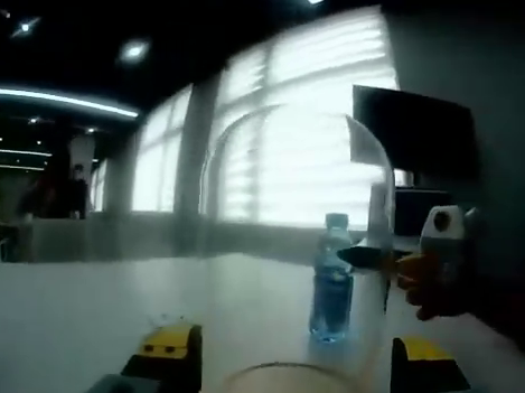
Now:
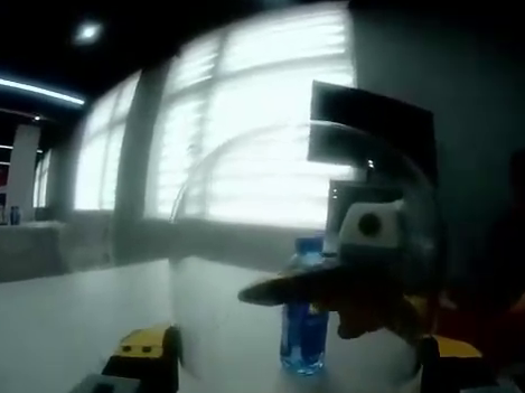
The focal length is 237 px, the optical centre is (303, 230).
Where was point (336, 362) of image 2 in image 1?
[358, 331]
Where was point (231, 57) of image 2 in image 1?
[277, 68]
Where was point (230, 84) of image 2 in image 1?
[278, 93]
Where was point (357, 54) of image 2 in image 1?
[395, 57]
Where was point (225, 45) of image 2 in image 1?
[271, 56]
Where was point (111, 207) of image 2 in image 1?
[169, 210]
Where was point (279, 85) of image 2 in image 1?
[325, 92]
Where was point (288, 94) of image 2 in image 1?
[334, 100]
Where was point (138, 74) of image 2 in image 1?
[190, 87]
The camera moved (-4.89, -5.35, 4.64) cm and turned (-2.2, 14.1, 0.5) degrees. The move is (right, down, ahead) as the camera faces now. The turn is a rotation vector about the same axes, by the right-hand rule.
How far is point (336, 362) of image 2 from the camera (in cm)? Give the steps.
Same point in image 1: (358, 331)
Lens distortion: too large to triangulate
Estimated depth ~ 36.0 cm
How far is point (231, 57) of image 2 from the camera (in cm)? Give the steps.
Same point in image 1: (277, 68)
Lens distortion: too large to triangulate
Estimated depth ~ 156.2 cm
